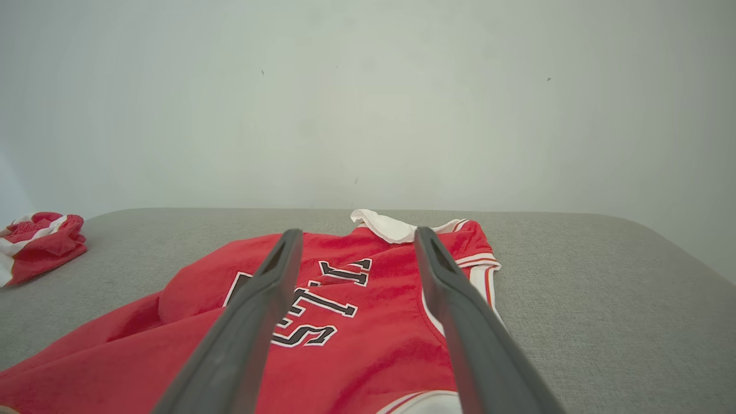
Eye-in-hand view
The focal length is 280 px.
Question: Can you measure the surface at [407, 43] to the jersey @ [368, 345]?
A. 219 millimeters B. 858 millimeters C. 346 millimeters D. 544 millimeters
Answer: D.

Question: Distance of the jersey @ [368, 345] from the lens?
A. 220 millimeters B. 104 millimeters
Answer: A.

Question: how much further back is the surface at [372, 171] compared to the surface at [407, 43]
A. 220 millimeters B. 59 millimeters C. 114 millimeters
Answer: C.

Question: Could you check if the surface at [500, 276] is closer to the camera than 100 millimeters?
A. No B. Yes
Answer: A.

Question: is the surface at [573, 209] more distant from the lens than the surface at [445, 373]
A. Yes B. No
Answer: A.

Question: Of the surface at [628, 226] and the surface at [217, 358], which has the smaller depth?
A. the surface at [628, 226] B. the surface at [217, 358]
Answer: B.

